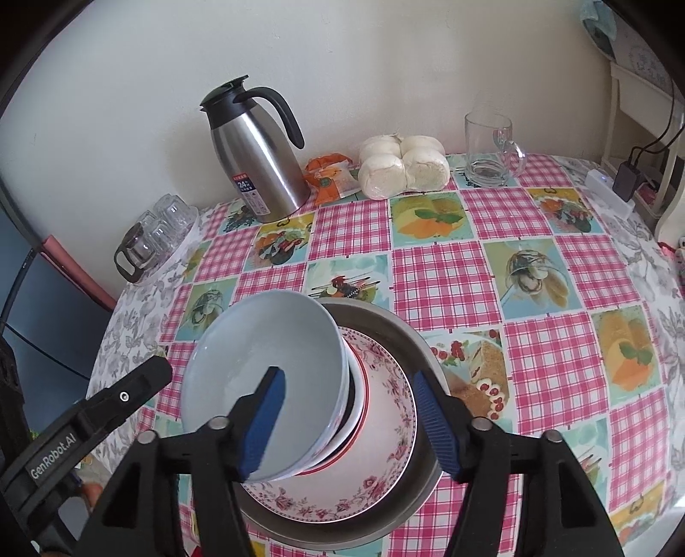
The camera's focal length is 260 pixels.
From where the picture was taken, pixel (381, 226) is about 0.38 meters away.
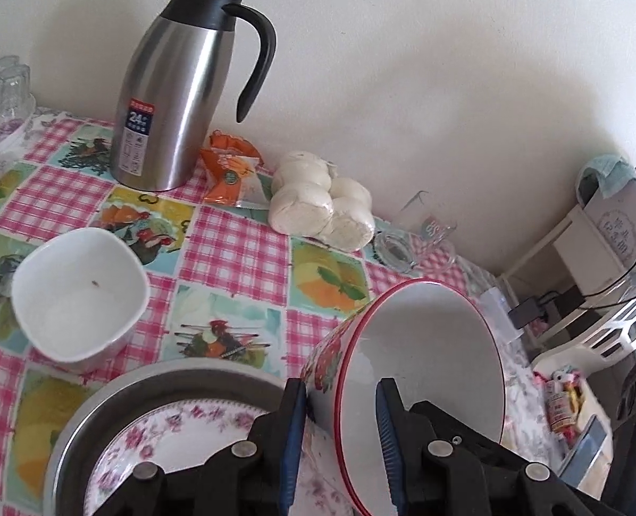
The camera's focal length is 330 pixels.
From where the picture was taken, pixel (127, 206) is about 0.34 meters away.
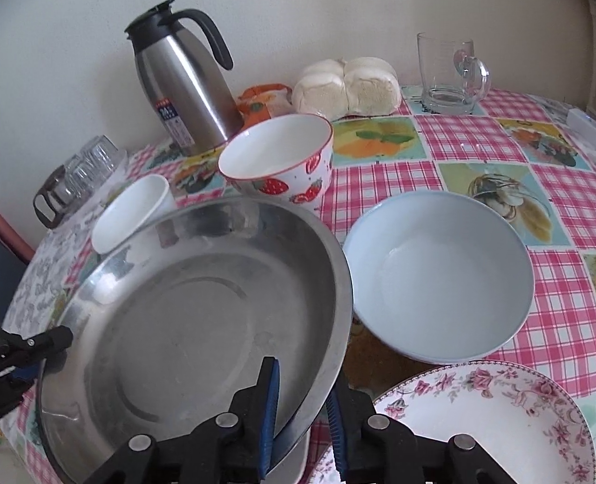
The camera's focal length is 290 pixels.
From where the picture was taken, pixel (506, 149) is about 0.27 meters away.
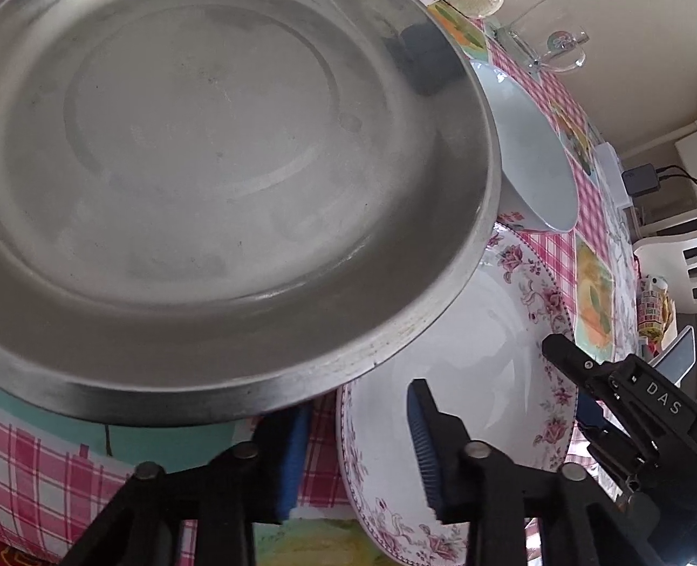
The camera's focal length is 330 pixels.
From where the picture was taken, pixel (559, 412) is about 0.18 meters away.
